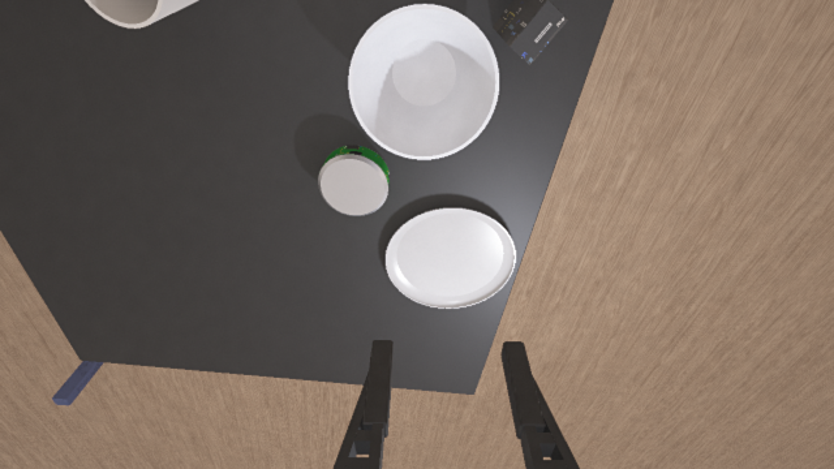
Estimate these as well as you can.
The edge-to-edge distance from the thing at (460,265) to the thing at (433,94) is 11 cm.
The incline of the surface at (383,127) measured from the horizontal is 63°.
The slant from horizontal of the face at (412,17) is 64°.
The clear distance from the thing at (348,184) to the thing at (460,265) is 5 cm.
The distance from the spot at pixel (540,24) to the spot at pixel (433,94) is 15 cm.
